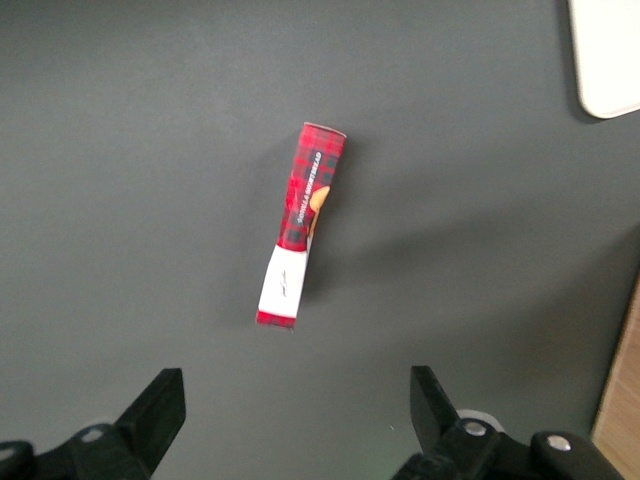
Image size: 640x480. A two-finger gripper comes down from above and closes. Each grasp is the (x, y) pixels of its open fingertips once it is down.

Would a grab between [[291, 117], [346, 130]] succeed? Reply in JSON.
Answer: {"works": false, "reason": "off_balance"}

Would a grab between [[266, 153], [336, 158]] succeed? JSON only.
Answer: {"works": false, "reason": "off_balance"}

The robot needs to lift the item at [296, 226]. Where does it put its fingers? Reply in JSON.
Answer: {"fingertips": [[271, 222], [322, 235]]}

